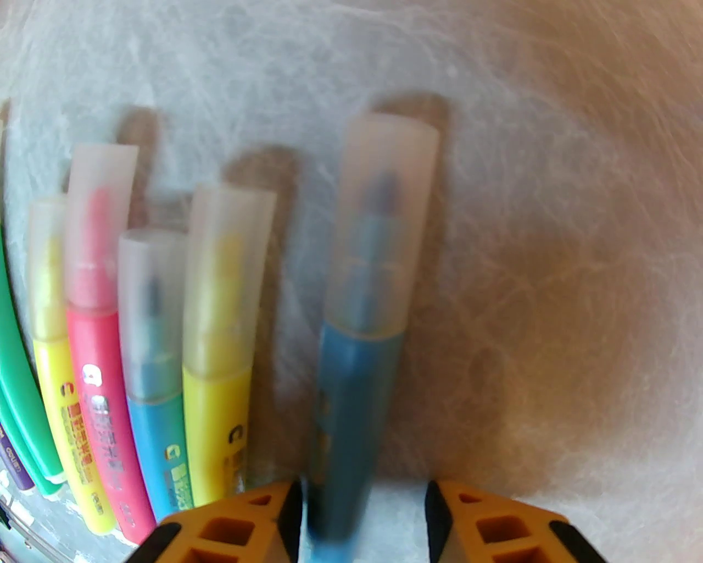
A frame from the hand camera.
### Depth check: is pixel x=102, y=501 in front of pixel x=181, y=102 from the camera's point of view? Answer in JSON.
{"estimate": false}

### distance from camera to pixel x=490, y=459, in cm? Answer in JSON.
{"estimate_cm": 8.5}

### What is the depth value of pixel x=517, y=59, in cm? Answer in JSON.
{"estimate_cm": 5.5}

### Say the depth of pixel x=180, y=222. I need it in cm. Answer in JSON.
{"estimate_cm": 6.9}

